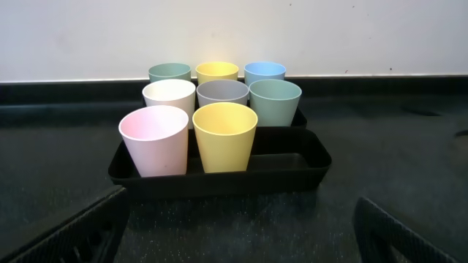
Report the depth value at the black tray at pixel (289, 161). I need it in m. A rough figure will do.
0.35 m.
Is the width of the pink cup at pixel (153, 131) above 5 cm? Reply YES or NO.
YES.
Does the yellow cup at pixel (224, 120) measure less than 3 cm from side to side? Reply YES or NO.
NO.
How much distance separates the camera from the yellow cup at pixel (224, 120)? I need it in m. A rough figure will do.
0.31 m.
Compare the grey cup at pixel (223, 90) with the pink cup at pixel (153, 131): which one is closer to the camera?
The pink cup.
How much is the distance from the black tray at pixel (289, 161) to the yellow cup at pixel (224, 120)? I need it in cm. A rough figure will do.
12 cm.
